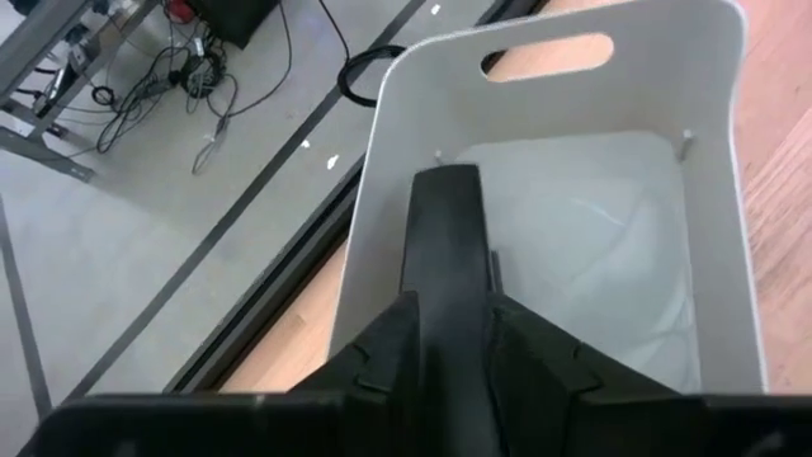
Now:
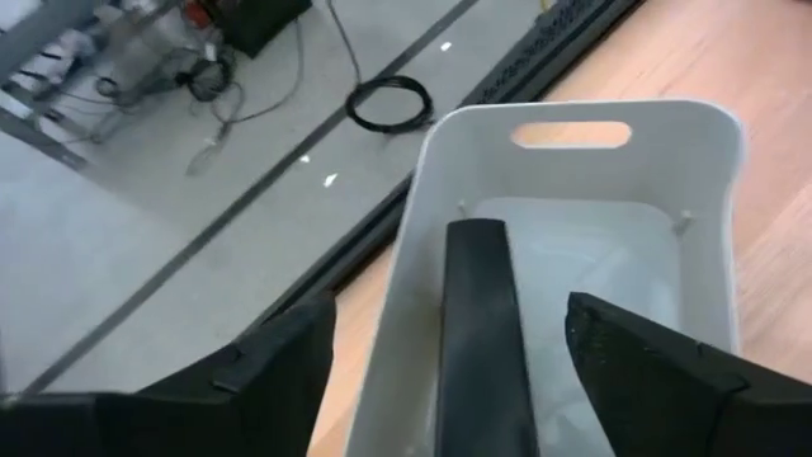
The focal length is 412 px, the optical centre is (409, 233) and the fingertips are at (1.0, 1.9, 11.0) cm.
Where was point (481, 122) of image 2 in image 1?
[441, 56]
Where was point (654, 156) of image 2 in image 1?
[644, 70]
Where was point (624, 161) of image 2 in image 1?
[611, 82]
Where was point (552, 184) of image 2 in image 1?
[534, 121]
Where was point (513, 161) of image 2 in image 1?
[486, 100]
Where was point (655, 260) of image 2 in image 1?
[656, 195]
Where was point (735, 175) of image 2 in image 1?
[738, 73]
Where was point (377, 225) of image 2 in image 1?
[352, 189]
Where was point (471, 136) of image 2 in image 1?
[432, 73]
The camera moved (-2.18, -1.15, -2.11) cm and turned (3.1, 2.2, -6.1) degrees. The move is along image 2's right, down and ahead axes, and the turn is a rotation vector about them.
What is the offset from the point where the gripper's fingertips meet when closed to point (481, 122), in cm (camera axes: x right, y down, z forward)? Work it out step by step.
Match in image 1: (441, 56)
Lens distortion: small
Corrected for the turn = (441, 56) rotated by (-3.1, -2.2, 6.1) degrees = (442, 86)
Shift in x = 442 - 481 = -39 px
Pixels from centre = 442 - 409 = 33 px
Depth = (focal length * move right - pixels from centre * move ahead) / shift = (412 * (-2.18) - 33 * (-2.11)) / (-39) = (-898.16 - (-69.63)) / (-39) = -828.53 / (-39) = 21.2 cm
Right of the camera = (x - centre x) * depth / focal length = (481 - 409) * 21.2 / 412 = 3.7 cm
Down from the camera = (y - centre y) * depth / focal length = (122 - 233) * 21.2 / 412 = -5.7 cm
From the fingertips = (right, down, depth) - fingertips = (3.7, -5.7, 21.2) - (1.0, 1.9, 11.0) = (2.7, -7.6, 10.2) cm
Between the fingers? no
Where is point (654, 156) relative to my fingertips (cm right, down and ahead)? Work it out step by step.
Match in image 1: (644, 70)
Lens distortion: small
Corrected for the turn = (644, 70) rotated by (-3.1, -2.2, 6.1) degrees = (634, 122)
Shift in y = 122 - 156 = -34 px
Pixels from centre = 122 - 233 = -111 px
Depth = (focal length * move down - pixels from centre * move ahead) / shift = (412 * (-1.15) - (-111) * (-2.11)) / (-34) = (-473.8 - 234.21) / (-34) = -708.01 / (-34) = 20.8 cm
Right of the camera = (x - centre x) * depth / focal length = (654 - 409) * 20.8 / 412 = 12.4 cm
Down from the camera = (y - centre y) * depth / focal length = (156 - 233) * 20.8 / 412 = -3.9 cm
From the fingertips = (right, down, depth) - fingertips = (12.4, -3.9, 20.8) - (1.0, 1.9, 11.0) = (11.4, -5.8, 9.8) cm
Between the fingers? no
